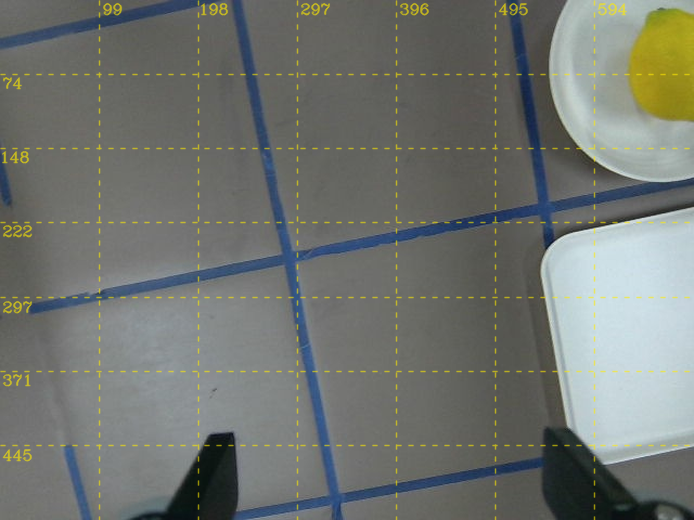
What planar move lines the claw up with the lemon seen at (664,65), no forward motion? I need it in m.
0.229 m right; 0.181 m up
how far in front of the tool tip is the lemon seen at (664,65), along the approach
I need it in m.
0.247 m
